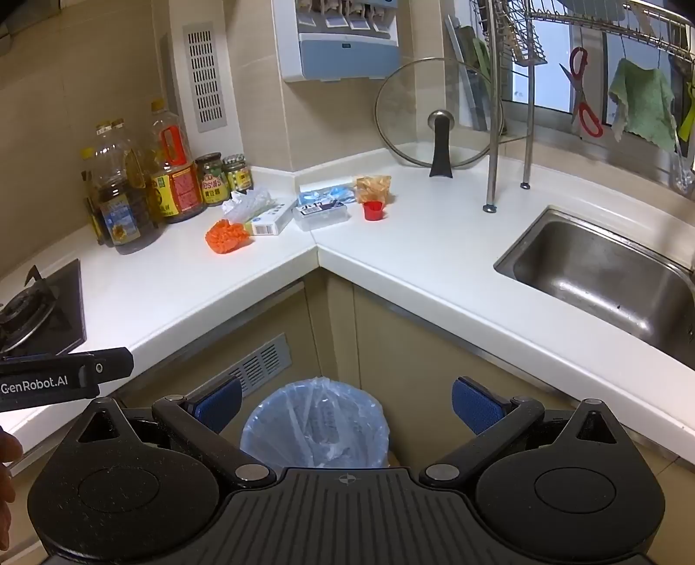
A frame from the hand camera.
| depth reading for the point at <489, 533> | 3.8 centimeters. |
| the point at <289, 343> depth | 57.8 centimeters. |
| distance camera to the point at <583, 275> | 60.1 centimeters. |
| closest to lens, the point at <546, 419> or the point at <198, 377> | The point at <546, 419>. |
